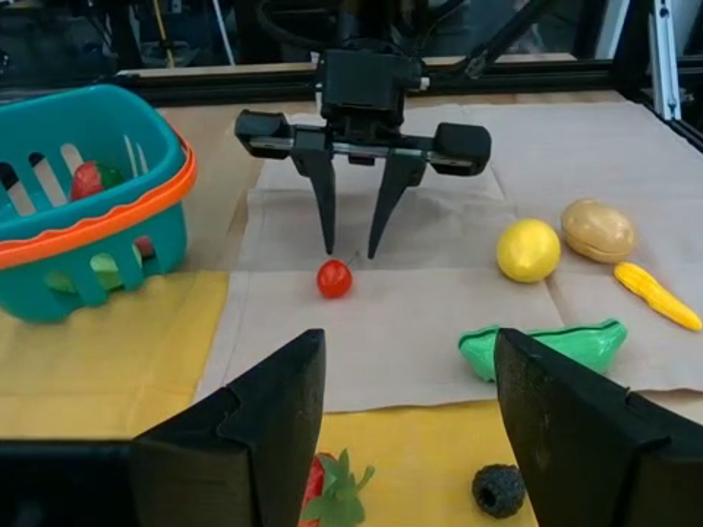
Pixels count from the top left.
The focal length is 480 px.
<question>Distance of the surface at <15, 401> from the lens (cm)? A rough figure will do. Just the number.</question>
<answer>28</answer>
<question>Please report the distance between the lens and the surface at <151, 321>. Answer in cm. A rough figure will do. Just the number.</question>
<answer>32</answer>
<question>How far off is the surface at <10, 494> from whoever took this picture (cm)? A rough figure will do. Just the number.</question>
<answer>4</answer>
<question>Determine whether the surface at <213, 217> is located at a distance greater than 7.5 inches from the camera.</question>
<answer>yes</answer>
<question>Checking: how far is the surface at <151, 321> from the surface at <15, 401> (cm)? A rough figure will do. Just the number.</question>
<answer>8</answer>
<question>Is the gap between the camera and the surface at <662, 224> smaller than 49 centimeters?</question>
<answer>yes</answer>
